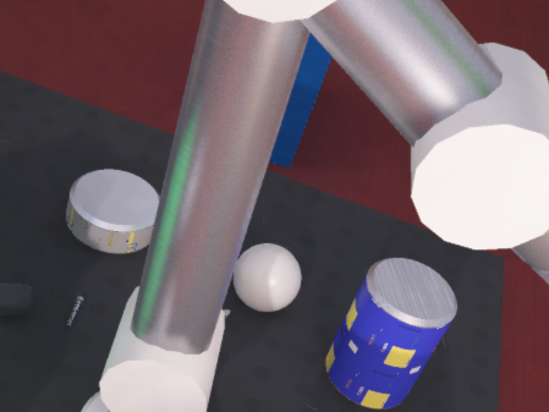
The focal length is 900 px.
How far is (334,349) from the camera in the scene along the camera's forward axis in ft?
2.48

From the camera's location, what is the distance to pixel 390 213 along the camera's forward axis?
7.490 ft

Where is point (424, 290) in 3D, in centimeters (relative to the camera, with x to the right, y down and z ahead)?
(11.7, 6.6, 71.5)

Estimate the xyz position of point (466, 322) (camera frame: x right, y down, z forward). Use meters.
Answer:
(0.181, 0.110, 0.872)

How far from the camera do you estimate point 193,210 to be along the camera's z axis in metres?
0.47

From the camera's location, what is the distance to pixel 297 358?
0.77 meters

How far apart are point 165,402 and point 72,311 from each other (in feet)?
0.69

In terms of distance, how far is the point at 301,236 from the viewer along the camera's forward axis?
2.951ft

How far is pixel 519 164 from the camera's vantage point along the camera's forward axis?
15.55 inches

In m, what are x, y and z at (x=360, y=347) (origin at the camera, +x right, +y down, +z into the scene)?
(0.067, 0.112, 0.721)

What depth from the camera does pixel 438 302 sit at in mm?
709

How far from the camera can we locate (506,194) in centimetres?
40.5

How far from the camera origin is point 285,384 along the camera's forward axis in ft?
2.45
